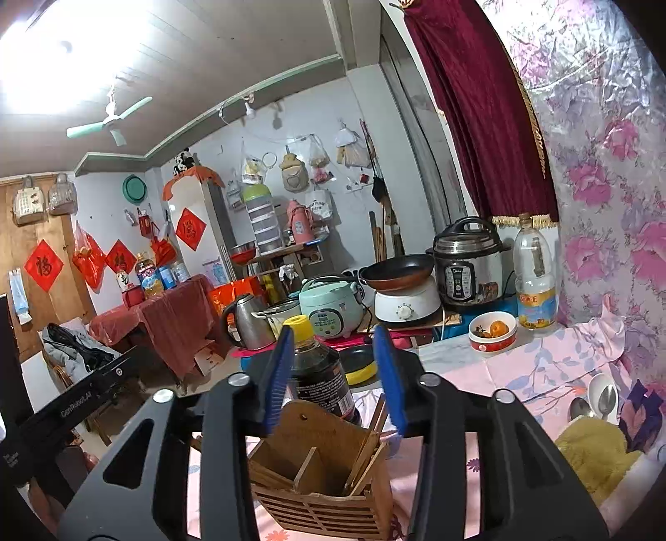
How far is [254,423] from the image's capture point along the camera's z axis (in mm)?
68

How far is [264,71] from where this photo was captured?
1.603 metres

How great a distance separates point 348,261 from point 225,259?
119.8cm

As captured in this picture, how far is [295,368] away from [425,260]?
679 millimetres

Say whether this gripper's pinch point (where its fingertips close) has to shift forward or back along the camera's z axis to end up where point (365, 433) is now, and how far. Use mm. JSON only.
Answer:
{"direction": "forward", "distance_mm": 82}

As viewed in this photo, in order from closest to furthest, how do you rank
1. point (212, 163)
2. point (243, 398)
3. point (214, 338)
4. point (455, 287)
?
1. point (243, 398)
2. point (455, 287)
3. point (214, 338)
4. point (212, 163)

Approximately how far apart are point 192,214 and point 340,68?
196.9 centimetres

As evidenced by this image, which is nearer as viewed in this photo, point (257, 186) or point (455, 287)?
point (455, 287)

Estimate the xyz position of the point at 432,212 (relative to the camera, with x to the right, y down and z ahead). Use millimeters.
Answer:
(846, -456, 2044)

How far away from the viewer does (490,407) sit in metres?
0.067

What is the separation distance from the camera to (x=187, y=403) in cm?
7.3

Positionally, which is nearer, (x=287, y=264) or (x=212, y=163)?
(x=287, y=264)

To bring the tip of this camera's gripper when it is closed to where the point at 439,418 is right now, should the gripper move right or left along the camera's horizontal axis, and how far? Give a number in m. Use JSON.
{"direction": "right", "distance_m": 0.031}

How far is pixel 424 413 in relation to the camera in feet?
0.233

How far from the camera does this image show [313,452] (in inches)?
8.68

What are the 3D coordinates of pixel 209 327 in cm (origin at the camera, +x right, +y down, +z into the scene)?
(-103.8, 51.7, 193.2)

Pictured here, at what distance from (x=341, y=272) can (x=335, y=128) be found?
1.374 meters

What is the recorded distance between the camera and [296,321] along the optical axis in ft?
0.929

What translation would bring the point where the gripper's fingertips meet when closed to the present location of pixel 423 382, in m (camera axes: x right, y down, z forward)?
(0.031, 0.005, -0.049)

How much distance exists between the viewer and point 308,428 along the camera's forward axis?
22.7cm

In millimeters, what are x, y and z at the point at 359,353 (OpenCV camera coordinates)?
(67, 230, 650)

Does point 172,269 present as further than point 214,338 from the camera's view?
No

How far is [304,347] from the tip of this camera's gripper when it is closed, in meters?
0.162

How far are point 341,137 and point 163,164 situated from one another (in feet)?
7.368

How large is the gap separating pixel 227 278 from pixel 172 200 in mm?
1044

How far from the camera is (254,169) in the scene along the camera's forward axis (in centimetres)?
235.8

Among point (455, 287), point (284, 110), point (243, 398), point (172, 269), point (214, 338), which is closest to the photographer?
point (243, 398)
